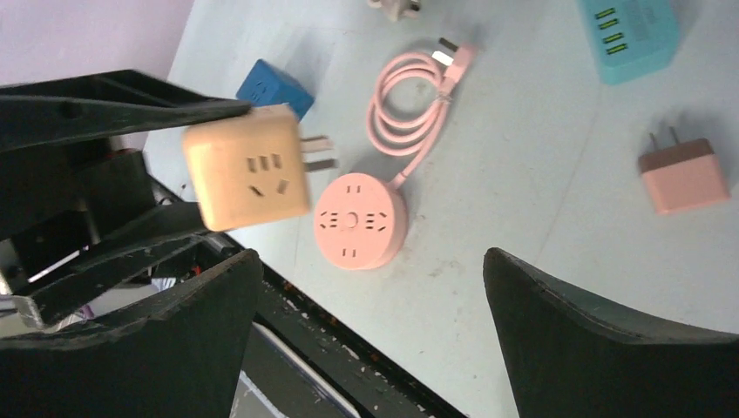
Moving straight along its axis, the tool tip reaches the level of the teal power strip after nineteen centimetres.
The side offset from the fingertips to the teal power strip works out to nineteen centimetres to the right.
